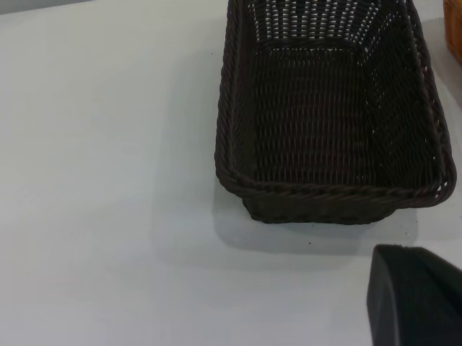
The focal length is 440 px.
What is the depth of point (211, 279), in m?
0.434
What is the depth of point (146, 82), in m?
0.577
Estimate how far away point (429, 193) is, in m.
0.362
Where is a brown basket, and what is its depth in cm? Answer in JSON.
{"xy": [333, 135], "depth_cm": 50.6}
